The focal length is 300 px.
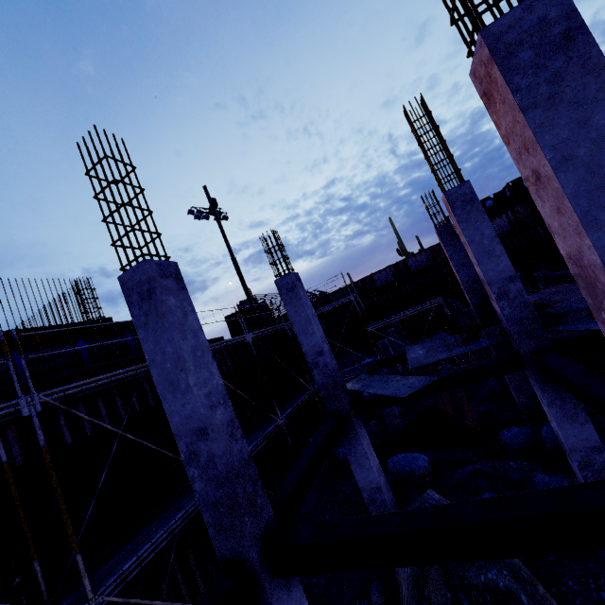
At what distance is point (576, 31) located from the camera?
2381mm

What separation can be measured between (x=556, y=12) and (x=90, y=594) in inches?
401

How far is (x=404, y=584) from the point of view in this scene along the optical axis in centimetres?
570

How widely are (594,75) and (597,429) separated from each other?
12.4m

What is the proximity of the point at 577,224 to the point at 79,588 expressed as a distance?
10.1 metres

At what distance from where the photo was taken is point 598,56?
7.68 feet

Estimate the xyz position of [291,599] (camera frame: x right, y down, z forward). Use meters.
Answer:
(-0.14, 3.95, 4.02)

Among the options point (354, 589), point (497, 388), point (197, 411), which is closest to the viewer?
point (197, 411)

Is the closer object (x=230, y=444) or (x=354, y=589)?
(x=230, y=444)

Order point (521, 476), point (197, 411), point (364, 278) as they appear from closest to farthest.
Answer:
point (197, 411)
point (521, 476)
point (364, 278)

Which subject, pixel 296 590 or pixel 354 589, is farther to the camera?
pixel 354 589

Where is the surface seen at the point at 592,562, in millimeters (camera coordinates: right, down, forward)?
(5923, 5324, 6184)

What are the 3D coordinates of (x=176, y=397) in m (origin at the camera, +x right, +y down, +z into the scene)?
(-1.72, 1.30, 4.12)

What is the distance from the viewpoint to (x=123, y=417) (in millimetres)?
8922

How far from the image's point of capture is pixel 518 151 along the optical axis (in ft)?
9.48

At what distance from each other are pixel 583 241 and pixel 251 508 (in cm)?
471

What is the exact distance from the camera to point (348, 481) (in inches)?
453

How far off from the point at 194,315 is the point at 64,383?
7.37 m

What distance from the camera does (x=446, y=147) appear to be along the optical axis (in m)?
7.36

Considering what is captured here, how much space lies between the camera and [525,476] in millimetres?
8969

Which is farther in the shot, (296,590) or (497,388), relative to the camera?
(497,388)

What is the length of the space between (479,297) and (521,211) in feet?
79.7

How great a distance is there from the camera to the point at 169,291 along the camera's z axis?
172 inches
